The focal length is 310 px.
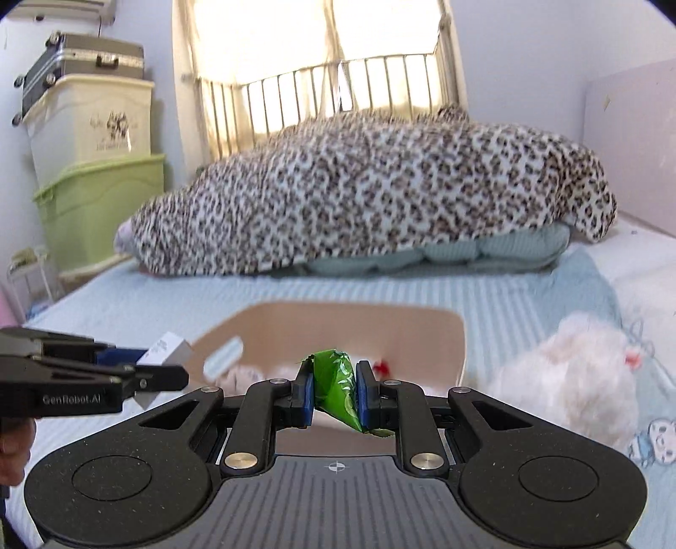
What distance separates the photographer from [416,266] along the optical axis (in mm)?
777

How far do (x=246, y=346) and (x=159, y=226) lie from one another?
2.317 feet

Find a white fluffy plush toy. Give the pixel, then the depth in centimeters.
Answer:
(571,372), 21.0 centimeters

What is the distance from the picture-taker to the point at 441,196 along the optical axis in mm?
634

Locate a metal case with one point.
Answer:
(85, 59)

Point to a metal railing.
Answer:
(338,89)

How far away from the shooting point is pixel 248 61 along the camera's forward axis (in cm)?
169.3

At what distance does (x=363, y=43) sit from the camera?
1.52 m

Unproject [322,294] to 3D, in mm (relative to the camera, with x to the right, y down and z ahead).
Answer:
(-33, -5, 698)

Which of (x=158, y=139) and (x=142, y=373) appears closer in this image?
(x=142, y=373)

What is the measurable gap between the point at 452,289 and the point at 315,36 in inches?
77.30

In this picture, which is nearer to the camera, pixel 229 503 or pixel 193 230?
pixel 229 503

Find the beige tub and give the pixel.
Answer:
[459,338]

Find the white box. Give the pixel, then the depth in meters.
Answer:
(167, 346), 0.200 meters

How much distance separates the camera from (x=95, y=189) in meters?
0.99

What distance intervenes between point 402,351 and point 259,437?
13.27 inches

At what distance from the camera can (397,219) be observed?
0.68 metres

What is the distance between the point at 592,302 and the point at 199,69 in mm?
2108

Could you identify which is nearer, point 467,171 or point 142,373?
point 142,373

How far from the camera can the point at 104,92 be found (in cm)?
89.5

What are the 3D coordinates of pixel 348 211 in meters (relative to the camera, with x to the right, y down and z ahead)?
(0.026, -0.192, 0.697)

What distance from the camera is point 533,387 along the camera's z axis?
23.3 centimetres
